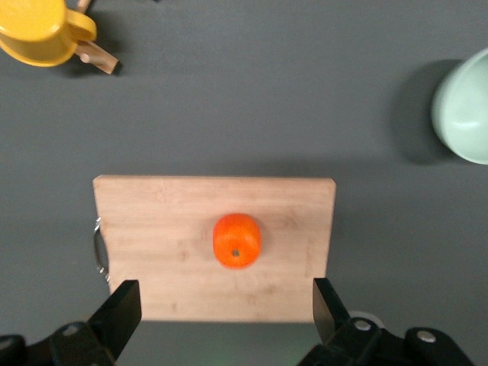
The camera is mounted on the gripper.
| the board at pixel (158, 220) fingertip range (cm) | 28.0 |
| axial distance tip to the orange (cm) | 20.8 |
